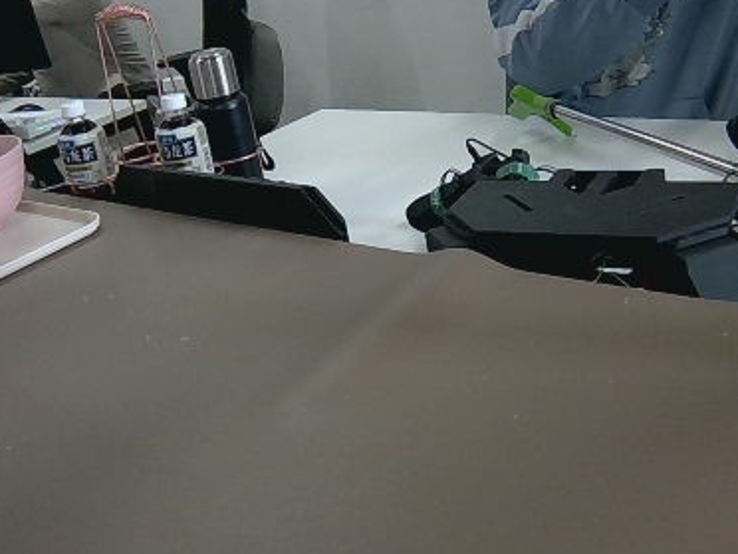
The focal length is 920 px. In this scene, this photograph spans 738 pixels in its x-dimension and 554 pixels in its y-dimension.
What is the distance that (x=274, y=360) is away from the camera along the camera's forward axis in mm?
698

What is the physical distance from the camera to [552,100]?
129.7 cm

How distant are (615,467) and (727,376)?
0.112 metres

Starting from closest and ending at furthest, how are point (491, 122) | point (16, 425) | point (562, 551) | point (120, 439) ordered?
1. point (562, 551)
2. point (120, 439)
3. point (16, 425)
4. point (491, 122)

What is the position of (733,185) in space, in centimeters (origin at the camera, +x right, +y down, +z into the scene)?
(31.2, -7.9, 80.2)

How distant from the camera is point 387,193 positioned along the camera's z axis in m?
1.276

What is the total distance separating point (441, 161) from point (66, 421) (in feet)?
2.675

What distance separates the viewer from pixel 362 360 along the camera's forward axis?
676mm

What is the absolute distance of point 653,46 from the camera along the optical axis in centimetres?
143.7

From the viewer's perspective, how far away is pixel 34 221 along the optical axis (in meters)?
1.105

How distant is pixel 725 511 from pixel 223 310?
0.449 meters

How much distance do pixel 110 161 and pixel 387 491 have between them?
31.82 inches

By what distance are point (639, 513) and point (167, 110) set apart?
81.9 centimetres

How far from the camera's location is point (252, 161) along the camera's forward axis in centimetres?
120.5

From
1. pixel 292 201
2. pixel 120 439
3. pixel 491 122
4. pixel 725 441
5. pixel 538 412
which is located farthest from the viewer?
pixel 491 122

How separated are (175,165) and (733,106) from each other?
0.910 meters

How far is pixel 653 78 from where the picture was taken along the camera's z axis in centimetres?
144.9

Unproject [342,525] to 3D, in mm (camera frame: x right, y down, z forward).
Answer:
(-15, 137, 513)

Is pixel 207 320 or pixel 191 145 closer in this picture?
pixel 207 320

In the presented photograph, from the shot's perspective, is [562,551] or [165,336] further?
[165,336]

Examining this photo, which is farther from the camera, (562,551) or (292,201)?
(292,201)

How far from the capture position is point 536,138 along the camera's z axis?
1351 millimetres

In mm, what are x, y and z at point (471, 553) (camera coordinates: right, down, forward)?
(52, 141, 478)
